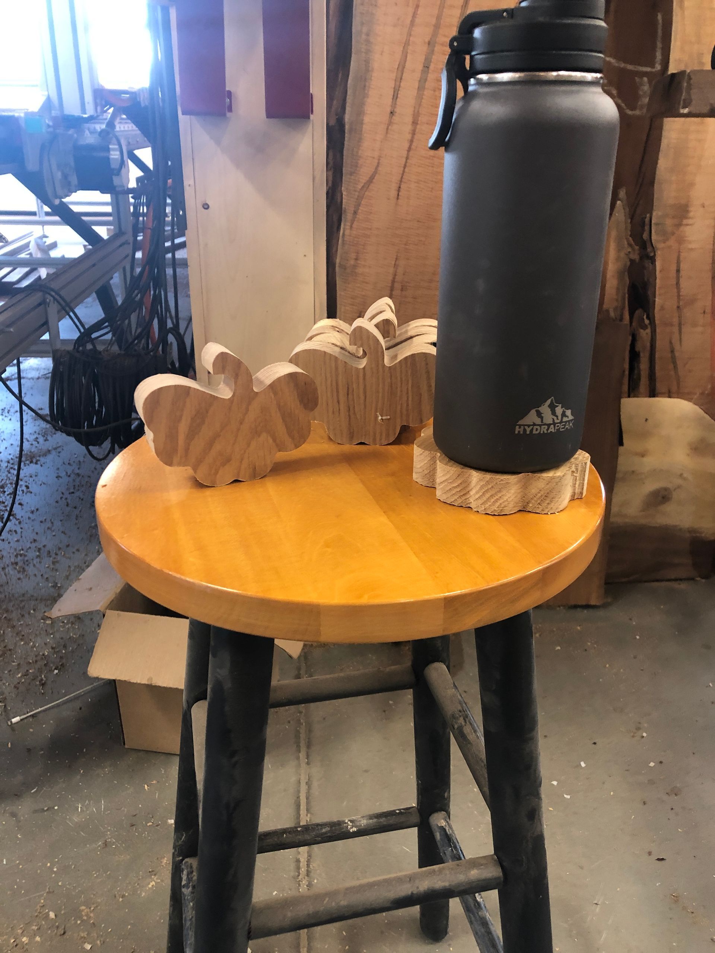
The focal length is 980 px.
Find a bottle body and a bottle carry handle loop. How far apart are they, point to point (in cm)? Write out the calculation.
Bottle body: at (523, 268), depth ≈ 49.3 cm
Bottle carry handle loop: at (460, 70), depth ≈ 50.1 cm
Difference across the image ≈ 10.8 cm
Depth difference = 50.1 - 49.3 = 0.8 cm
Total distance = sqrt(difference across the image^2 + depth difference^2) = sqrt(10.8^2 + 0.8^2) = 10.8 cm
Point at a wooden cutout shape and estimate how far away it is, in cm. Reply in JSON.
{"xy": [226, 417], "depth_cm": 56.5}
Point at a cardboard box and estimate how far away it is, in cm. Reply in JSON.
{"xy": [138, 655], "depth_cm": 98.8}
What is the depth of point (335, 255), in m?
1.062
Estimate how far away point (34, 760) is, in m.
1.049
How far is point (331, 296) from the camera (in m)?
1.087
